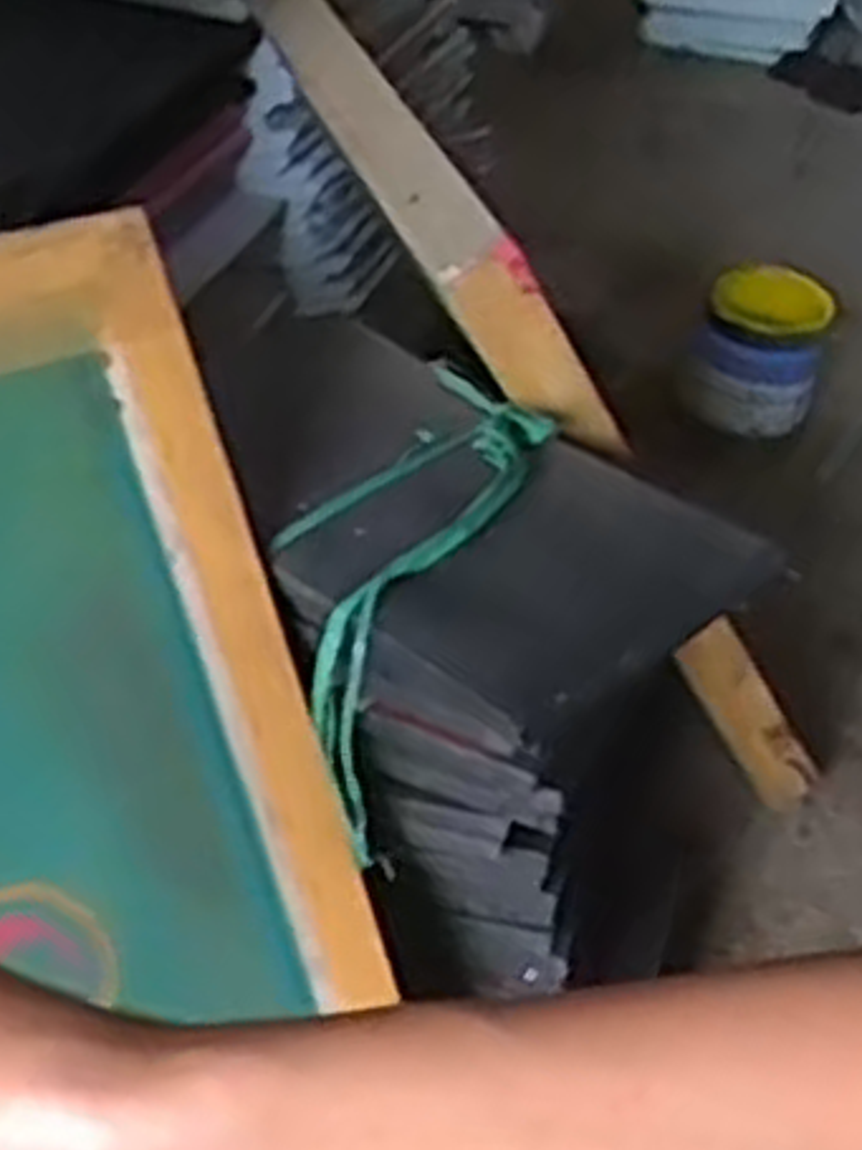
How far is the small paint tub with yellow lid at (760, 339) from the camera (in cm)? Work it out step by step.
Edges: (783, 264), (733, 435)
Real span ≈ 14.7 cm
Span in pixels = √((783 - 733)² + (435 - 264)²) = 178 px
Focal length ≈ 1620 px
Distance = focal length × real span / span in pixels = 1620 × 14.7 / 178 = 133.8 cm
